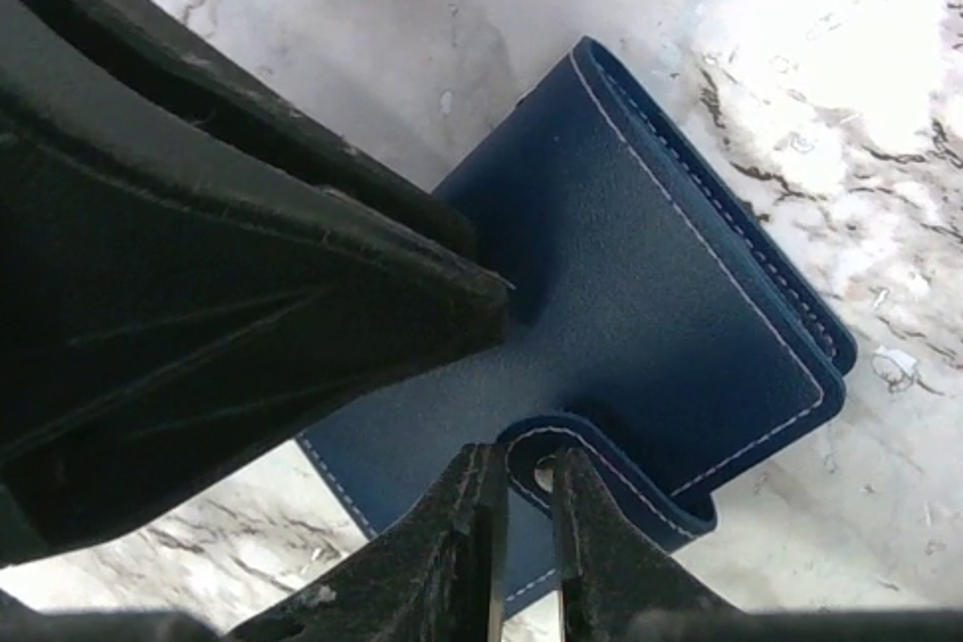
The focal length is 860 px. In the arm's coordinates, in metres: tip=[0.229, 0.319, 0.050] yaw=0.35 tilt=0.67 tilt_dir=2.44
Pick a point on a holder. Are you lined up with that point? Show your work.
Holder: pixel (664, 292)
Going straight down, the gripper lands at: (538, 454)
Offset right in the image ≈ 0.020 m
Offset up in the image ≈ 0.029 m
Image right, in the arm's axes = (cos(yaw), sin(yaw)) = (cos(0.35), sin(0.35)) = (0.939, 0.343)
Image up, in the arm's axes = (-sin(yaw), cos(yaw)) = (-0.343, 0.939)
Move = offset right * image right + offset up * image up = 0.020 * (0.939, 0.343) + 0.029 * (-0.343, 0.939) = (0.009, 0.034) m
Target = tip + move = (0.229, 0.319) + (0.009, 0.034) = (0.238, 0.353) m
Distance to move = sqrt(0.009^2 + 0.034^2) = 0.035 m
Lined up (within 0.02 m)? 0.035 >= 0.02, so no
